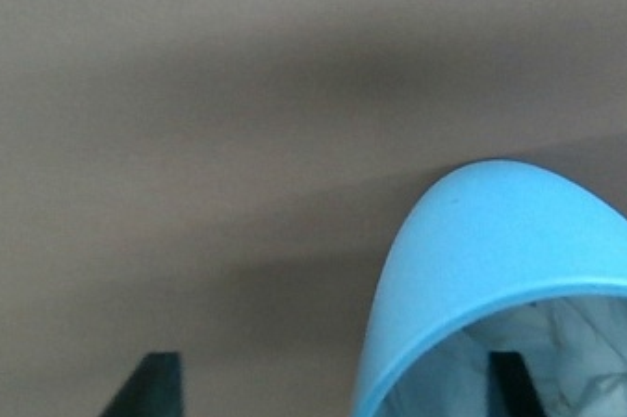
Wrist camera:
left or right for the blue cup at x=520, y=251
right
